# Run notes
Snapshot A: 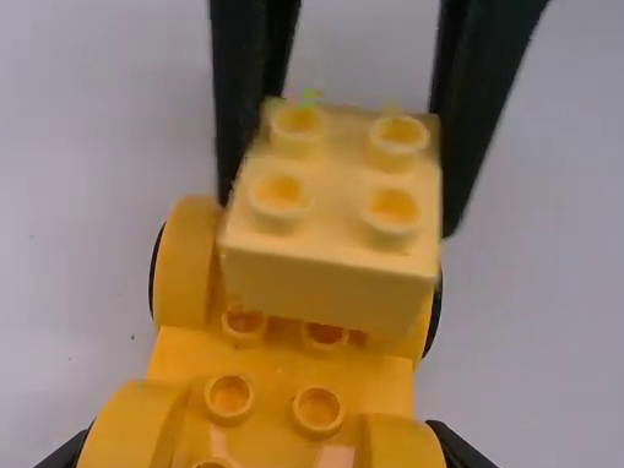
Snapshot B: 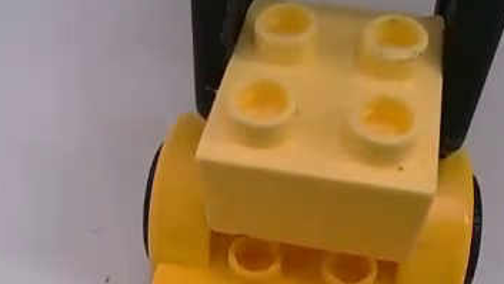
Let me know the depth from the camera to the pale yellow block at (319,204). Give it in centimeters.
Approx. 7.9 cm.
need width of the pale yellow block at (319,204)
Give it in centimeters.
Approx. 3.2 cm.
